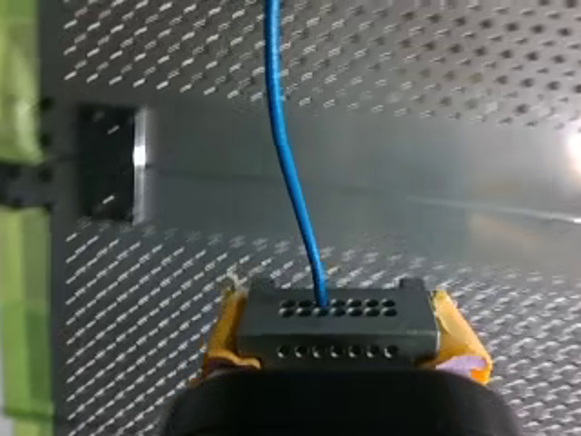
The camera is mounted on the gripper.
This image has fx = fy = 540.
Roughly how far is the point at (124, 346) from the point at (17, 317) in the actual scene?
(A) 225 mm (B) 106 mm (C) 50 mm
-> (B) 106 mm
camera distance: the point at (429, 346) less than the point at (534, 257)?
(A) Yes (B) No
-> (A) Yes
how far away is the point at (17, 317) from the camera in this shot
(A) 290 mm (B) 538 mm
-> (B) 538 mm
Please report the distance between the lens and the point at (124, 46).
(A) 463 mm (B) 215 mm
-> (A) 463 mm
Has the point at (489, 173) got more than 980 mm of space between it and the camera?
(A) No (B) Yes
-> (A) No
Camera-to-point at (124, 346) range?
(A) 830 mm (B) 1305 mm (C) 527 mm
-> (C) 527 mm
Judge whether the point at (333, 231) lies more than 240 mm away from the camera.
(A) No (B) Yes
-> (B) Yes
